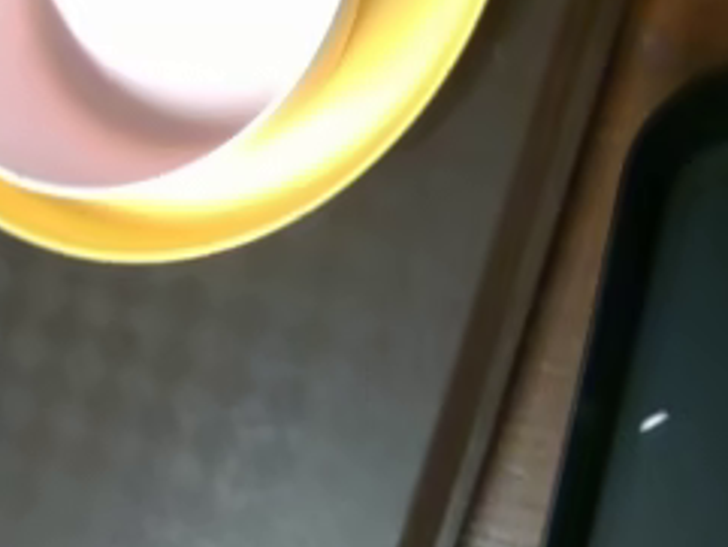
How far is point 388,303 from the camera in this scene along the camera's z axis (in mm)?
250

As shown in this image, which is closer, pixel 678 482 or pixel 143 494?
pixel 678 482

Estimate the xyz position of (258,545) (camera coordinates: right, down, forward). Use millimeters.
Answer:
(-29, 73, 258)

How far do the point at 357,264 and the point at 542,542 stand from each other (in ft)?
0.27

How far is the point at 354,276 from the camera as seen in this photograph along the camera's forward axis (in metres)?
0.25

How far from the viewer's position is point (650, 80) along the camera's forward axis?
23.5 cm

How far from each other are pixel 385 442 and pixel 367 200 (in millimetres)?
62

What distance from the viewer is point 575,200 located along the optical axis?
0.24m

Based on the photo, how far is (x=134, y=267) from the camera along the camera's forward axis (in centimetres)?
26.8

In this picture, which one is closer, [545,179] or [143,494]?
[545,179]

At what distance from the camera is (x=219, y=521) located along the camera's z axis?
26.0 centimetres

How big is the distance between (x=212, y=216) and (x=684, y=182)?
11.2 centimetres

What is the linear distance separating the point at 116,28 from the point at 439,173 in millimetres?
97

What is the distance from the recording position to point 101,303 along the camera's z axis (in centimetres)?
27.0

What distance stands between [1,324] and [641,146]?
0.591 feet

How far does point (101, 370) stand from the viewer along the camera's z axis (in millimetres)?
270

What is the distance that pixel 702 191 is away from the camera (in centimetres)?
23.1

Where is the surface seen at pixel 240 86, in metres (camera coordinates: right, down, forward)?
(-0.033, -0.048, 0.260)

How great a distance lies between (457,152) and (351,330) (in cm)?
5.1

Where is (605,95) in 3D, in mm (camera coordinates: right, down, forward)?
(56, -41, 237)

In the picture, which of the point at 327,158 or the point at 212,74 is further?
the point at 212,74
